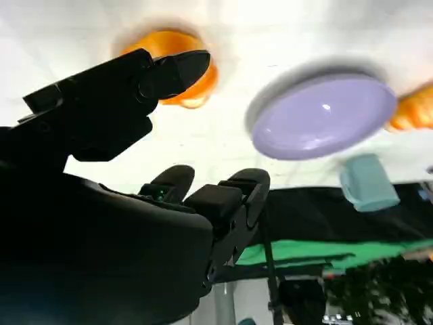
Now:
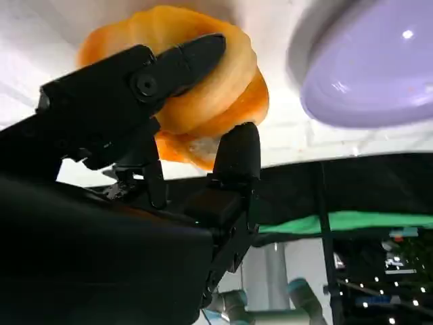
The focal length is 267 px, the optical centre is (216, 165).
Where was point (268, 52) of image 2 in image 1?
[237, 114]
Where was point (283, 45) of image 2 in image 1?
[244, 111]
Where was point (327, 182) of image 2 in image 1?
[269, 216]
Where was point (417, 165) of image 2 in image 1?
[332, 204]
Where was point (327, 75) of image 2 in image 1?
[265, 127]
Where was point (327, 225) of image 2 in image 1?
[271, 254]
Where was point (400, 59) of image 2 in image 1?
[299, 122]
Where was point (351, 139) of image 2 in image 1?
[283, 172]
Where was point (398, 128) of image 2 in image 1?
[308, 166]
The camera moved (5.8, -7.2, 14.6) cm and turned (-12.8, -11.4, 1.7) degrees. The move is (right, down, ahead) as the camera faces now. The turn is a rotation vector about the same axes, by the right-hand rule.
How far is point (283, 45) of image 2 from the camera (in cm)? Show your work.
In image 1: (244, 111)
Lens distortion: small
With the camera's turn undone = (244, 111) rotated by (12.8, 11.4, -1.7) degrees = (301, 39)
Parallax in x = 301 - 283 = 18 px
Pixels from centre = 301 - 216 = 85 px
Depth = (focal length * move right - pixels from centre * move ahead) / parallax = (267 * 5.8 - 85 * 14.6) / 18 = (1548.6 - 1241) / 18 = 307.6 / 18 = 17.1 cm
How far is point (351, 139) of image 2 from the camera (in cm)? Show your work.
In image 1: (283, 172)
Lens distortion: small
With the camera's turn undone = (283, 172) rotated by (12.8, 11.4, -1.7) degrees = (345, 107)
Parallax in y = 107 - 139 = -32 px
Pixels from centre = 107 - 165 = -58 px
Depth = (focal length * move down - pixels from centre * move ahead) / parallax = (267 * (-7.2) - (-58) * 14.6) / (-32) = (-1922.4 - (-846.8)) / (-32) = -1075.6 / (-32) = 33.6 cm
